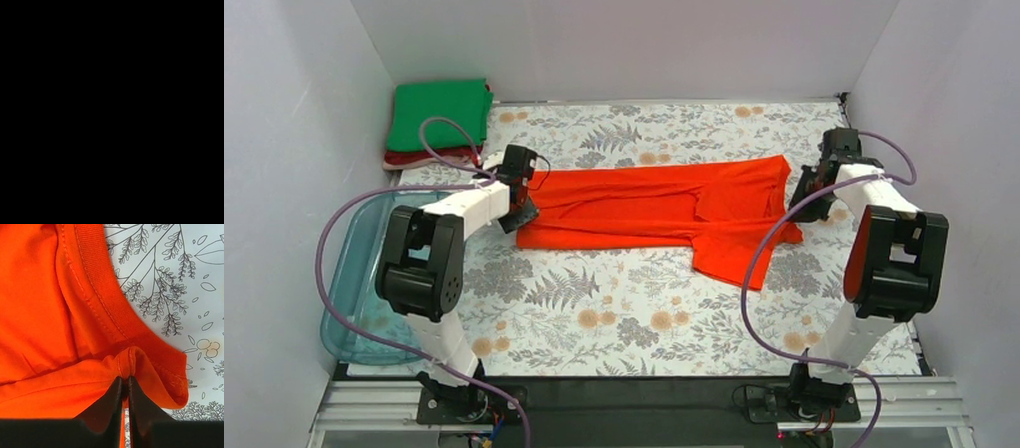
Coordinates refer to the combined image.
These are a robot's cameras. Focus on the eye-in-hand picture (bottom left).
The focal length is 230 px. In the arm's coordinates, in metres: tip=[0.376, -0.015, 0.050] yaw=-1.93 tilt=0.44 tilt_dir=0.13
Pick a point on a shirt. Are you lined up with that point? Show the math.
Shirt: at (7, 309)
Where the gripper would land: (127, 374)
Offset right in the image ≈ -0.104 m
Offset up in the image ≈ 0.032 m
Image right, in the arm's axes = (cos(yaw), sin(yaw)) = (cos(-1.93), sin(-1.93)) = (-0.352, -0.936)
Image up, in the arm's axes = (-sin(yaw), cos(yaw)) = (0.936, -0.352)
Move = offset right · image right + offset up · image up = -0.104 · (-0.352, -0.936) + 0.032 · (0.936, -0.352) = (0.067, 0.086) m
Target = tip + move = (0.376, -0.015) + (0.067, 0.086) = (0.443, 0.071) m
Length of the move = √(0.067² + 0.086²) = 0.109 m
Lined up (within 0.02 m)? 0.109 ≥ 0.02, so no
